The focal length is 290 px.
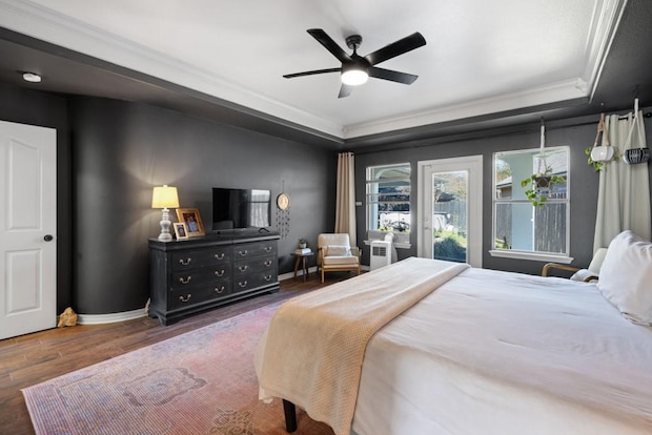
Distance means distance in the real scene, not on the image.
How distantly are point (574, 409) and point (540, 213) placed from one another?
160 inches

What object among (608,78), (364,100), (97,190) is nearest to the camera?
(608,78)

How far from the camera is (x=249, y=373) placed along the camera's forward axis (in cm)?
231

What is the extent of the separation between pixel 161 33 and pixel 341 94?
1689 millimetres

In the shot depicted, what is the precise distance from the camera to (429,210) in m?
5.22

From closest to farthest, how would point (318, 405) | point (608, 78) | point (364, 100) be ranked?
point (318, 405), point (608, 78), point (364, 100)

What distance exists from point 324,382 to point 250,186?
371cm

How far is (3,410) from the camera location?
1866 millimetres

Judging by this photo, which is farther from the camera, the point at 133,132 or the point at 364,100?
the point at 364,100

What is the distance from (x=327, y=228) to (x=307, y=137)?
6.66 feet

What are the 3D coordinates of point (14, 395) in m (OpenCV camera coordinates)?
(-2.12, 1.21, 2.01)

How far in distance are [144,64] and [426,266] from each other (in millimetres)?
3362

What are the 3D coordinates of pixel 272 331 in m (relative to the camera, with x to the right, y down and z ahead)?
(-0.30, 0.65, 1.69)

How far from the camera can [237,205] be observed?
13.9ft

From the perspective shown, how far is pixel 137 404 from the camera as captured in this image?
6.33 ft

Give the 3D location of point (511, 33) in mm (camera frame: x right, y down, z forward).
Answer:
(1582, -1576, 2506)

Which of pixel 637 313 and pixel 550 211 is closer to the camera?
pixel 637 313

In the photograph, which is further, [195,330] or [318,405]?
[195,330]

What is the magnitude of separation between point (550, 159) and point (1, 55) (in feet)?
19.7

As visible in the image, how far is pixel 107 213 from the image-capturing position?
3292 mm

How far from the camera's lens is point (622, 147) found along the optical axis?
3.41 meters

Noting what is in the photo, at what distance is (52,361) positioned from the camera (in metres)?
2.45

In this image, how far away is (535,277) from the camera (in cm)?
253
